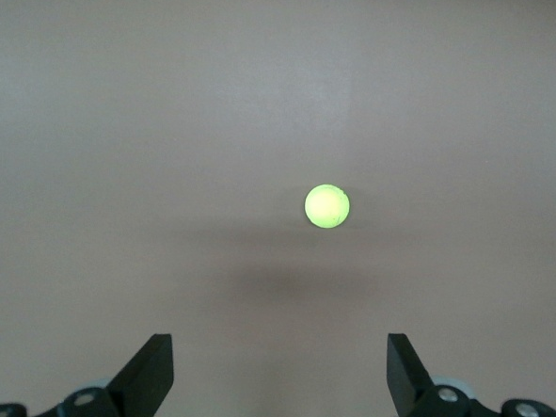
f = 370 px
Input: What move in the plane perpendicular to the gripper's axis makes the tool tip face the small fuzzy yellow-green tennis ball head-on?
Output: 0.043 m to the right, then 0.030 m up.
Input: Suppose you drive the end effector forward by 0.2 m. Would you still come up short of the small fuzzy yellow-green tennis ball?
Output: Yep.
